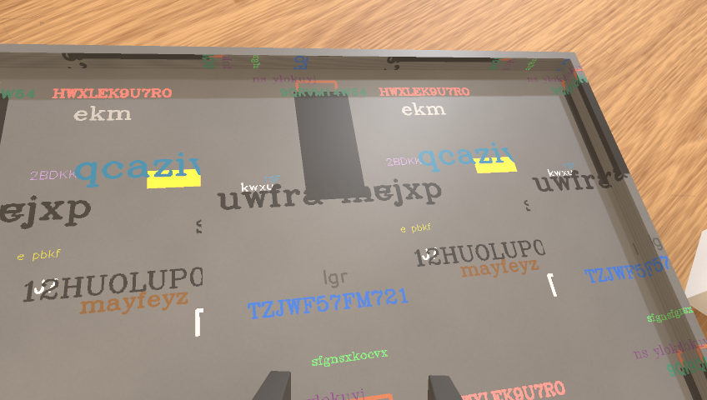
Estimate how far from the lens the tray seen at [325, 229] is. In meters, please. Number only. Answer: 0.175
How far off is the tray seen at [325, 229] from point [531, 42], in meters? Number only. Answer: 0.148
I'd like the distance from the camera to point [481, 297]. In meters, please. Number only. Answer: 0.174
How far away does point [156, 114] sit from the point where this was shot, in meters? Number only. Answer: 0.185
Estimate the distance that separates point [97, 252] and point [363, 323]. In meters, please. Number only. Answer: 0.087
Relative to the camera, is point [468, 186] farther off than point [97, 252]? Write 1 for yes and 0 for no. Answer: 1
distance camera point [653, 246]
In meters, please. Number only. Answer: 0.188
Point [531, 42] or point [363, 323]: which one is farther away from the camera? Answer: point [531, 42]
